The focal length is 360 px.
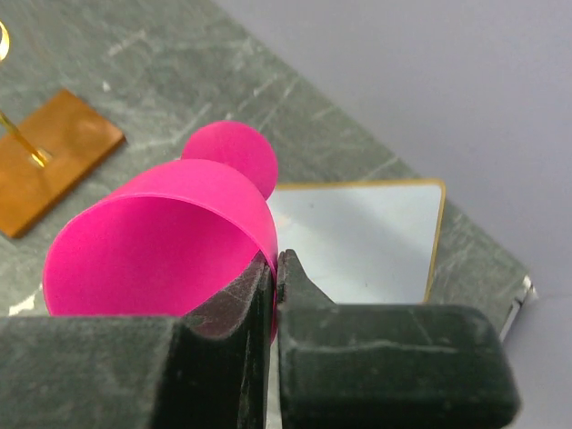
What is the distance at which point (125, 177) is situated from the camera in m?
0.557

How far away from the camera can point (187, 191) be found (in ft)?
0.397

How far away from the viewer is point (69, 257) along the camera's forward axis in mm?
138

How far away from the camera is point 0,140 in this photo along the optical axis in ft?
1.694

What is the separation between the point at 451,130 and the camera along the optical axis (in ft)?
1.780

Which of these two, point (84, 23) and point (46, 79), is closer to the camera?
point (46, 79)

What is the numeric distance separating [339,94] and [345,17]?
14.6 centimetres

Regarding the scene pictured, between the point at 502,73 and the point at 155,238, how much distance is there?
45.4 cm

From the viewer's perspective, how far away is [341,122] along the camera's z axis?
2.181 ft

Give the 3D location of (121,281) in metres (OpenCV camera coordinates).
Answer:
(-0.074, 0.030, 0.161)

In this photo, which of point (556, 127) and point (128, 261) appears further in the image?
point (556, 127)

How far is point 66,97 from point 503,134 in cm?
65.0

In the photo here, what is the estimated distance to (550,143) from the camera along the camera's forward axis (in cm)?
44.8

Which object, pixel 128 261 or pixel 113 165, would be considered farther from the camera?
pixel 113 165

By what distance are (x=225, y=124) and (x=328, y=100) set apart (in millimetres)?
456

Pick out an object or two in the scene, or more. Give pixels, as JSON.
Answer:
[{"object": "pink glass", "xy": [158, 233]}]

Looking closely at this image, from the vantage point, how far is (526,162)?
49.4 cm

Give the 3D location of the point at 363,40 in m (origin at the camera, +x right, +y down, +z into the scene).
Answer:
(0.116, -0.261, 0.529)
